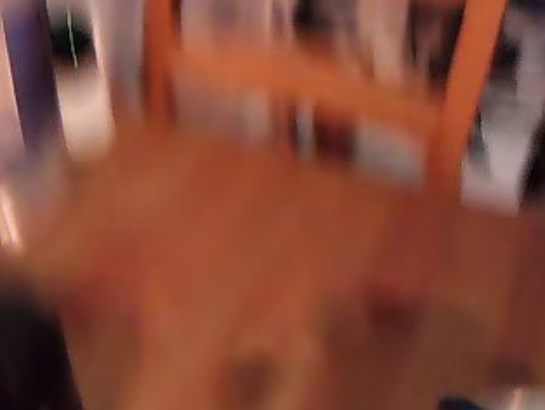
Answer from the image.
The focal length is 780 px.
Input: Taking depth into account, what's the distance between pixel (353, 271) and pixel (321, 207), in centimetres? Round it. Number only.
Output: 8
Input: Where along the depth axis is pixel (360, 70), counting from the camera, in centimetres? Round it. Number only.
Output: 73
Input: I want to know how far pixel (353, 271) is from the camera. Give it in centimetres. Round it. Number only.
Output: 56
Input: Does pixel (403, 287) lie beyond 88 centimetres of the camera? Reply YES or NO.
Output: NO
